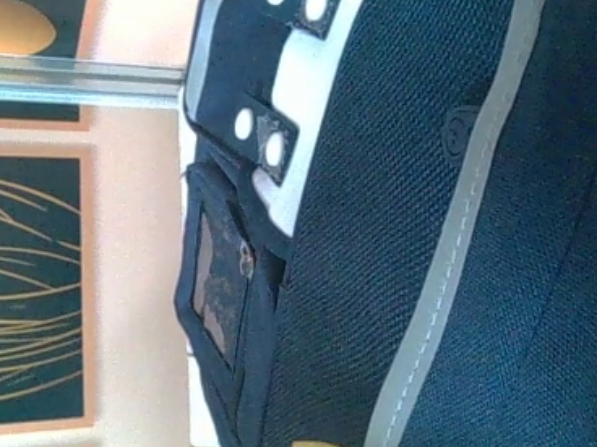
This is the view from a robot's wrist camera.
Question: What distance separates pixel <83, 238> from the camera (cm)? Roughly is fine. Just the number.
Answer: 74

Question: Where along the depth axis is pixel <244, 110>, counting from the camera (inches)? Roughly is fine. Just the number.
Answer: 12

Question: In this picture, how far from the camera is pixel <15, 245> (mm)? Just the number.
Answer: 708

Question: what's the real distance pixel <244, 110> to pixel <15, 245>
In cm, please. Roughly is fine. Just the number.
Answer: 51

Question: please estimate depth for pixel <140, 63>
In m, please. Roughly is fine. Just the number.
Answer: 0.74

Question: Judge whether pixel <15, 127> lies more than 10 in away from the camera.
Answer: Yes.

